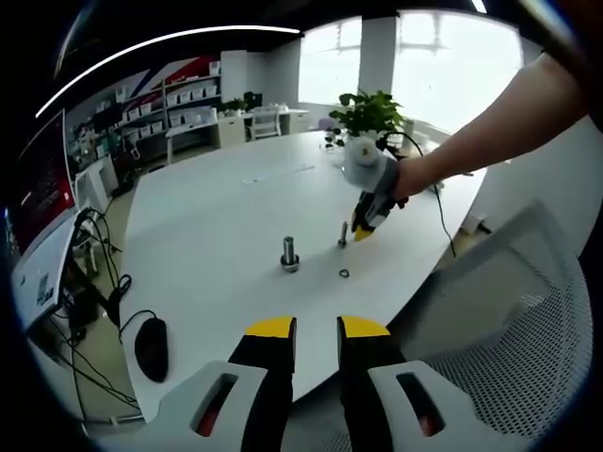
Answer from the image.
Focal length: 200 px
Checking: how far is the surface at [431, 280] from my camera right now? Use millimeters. about 364 millimeters
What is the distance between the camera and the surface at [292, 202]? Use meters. about 0.558 meters
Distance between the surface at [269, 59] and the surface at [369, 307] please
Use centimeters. about 643.0 centimeters
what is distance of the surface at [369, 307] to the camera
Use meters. about 0.309 meters
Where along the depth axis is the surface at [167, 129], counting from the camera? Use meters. about 3.636 meters
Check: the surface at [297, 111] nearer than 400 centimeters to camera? yes
